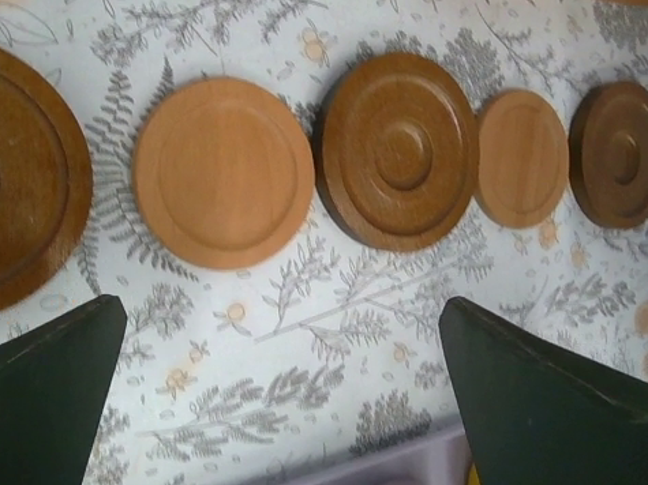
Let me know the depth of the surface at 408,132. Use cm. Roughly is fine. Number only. 30
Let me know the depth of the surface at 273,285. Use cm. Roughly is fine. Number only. 27
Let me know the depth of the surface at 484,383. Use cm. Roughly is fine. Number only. 12
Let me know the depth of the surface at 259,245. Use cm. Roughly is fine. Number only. 26
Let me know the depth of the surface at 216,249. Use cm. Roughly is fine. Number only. 24
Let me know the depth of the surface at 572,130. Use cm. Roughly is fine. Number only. 38
